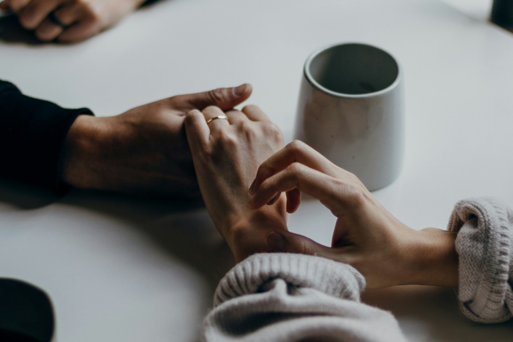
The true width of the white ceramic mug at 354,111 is 3.5 in.
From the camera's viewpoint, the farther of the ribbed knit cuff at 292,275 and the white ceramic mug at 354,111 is the white ceramic mug.
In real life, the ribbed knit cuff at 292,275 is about 3.5 in long.
